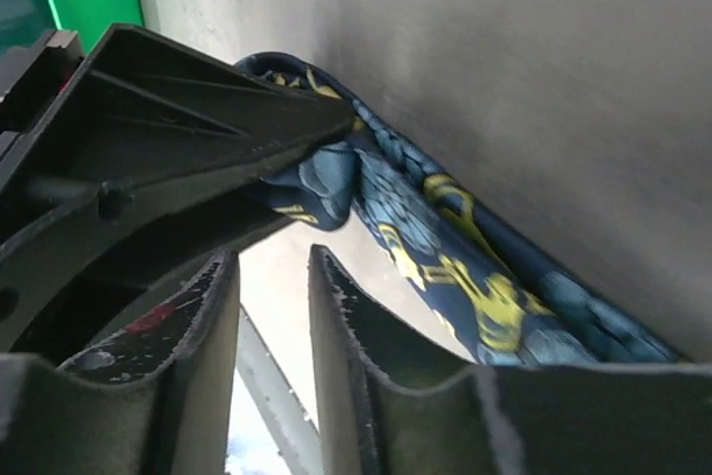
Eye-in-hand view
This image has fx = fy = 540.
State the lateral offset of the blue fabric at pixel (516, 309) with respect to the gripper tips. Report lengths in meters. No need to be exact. right: 0.05
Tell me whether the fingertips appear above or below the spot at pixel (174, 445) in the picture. above
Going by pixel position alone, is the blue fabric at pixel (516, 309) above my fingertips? no
